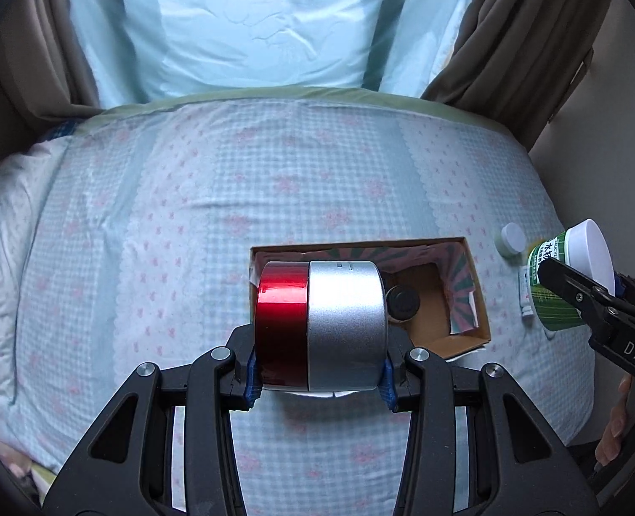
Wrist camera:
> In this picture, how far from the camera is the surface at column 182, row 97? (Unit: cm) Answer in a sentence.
The distance between the lens and the surface at column 182, row 97 is 53.6 cm.
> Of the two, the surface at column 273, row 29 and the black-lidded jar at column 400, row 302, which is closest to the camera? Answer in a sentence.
Of the surface at column 273, row 29 and the black-lidded jar at column 400, row 302, the lower depth value goes to the black-lidded jar at column 400, row 302.
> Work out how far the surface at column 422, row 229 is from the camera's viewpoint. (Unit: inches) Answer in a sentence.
From where the picture was taken, the surface at column 422, row 229 is about 18.1 in away.
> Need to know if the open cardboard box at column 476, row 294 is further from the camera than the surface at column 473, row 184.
no
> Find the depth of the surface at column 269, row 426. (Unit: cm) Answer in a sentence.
The z-distance from the camera to the surface at column 269, row 426 is 32.2 cm.
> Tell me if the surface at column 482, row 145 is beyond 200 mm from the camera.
yes
